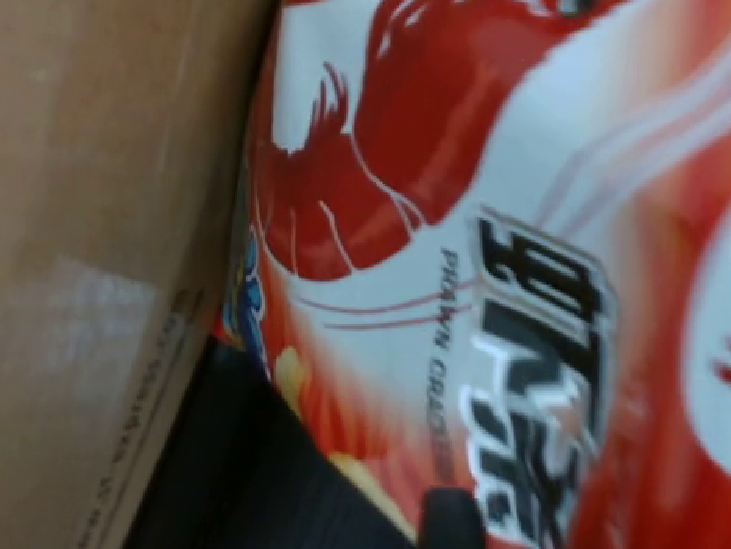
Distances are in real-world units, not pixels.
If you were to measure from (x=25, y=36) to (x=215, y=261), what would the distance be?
3.74 inches

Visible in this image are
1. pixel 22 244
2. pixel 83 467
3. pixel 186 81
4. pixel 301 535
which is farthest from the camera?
pixel 301 535

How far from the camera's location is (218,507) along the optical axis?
0.919ft

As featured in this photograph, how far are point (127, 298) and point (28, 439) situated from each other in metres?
0.04

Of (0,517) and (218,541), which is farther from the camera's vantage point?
(218,541)

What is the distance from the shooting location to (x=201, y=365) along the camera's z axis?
0.27m

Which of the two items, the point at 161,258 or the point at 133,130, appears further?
the point at 161,258

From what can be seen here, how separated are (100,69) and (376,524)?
142 mm

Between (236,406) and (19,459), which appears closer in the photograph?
(19,459)

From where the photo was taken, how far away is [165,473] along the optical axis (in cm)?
28.4

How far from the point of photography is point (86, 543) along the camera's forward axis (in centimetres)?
25.7

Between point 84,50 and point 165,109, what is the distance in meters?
0.03

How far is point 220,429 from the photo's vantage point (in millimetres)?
278

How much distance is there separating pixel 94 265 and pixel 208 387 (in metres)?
0.09

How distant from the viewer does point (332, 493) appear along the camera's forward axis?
0.26 meters

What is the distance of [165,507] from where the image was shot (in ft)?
0.94

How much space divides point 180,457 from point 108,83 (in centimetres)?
13.6

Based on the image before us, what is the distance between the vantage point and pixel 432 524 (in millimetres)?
97

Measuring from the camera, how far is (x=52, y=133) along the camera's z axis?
174mm

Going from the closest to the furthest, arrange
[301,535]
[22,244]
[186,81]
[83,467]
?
[22,244], [186,81], [83,467], [301,535]

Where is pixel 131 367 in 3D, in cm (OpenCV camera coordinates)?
(-5.8, 2.3, 23.3)

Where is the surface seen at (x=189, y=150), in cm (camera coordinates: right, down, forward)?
(-3.9, -2.8, 21.2)

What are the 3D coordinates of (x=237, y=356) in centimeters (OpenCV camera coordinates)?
(-3.7, 2.4, 27.4)
